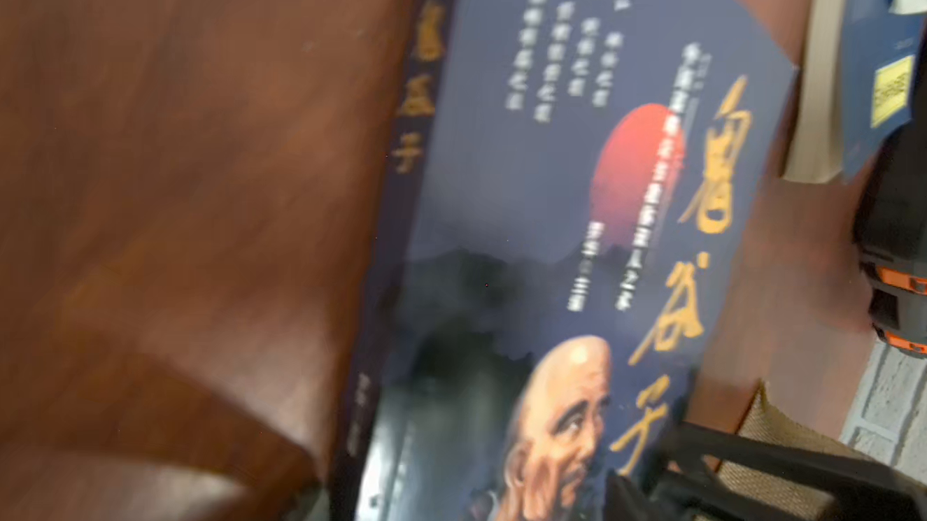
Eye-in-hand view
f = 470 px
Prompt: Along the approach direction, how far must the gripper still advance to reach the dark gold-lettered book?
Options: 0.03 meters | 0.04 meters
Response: 0.04 meters

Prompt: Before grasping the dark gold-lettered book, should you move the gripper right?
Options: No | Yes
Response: Yes

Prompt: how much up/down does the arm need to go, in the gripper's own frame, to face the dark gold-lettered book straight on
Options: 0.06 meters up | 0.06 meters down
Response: 0.06 meters up

